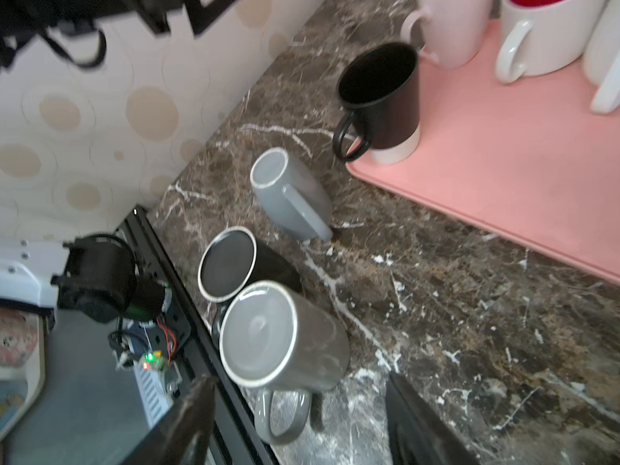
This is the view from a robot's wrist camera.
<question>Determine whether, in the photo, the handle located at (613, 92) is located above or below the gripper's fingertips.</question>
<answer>Above</answer>
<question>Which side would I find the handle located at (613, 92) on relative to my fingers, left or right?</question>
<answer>Right</answer>
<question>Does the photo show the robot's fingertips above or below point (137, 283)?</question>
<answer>Below</answer>
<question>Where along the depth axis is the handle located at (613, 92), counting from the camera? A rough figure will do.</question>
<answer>23 cm</answer>
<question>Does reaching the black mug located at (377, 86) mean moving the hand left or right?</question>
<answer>Right</answer>
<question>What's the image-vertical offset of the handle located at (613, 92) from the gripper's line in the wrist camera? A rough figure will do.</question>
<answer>9 cm up</answer>
